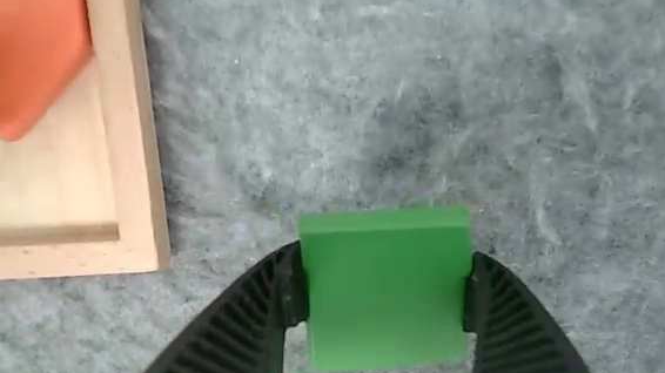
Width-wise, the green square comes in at 1.4 in.
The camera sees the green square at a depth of 4.9 in.
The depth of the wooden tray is 6.1 in.
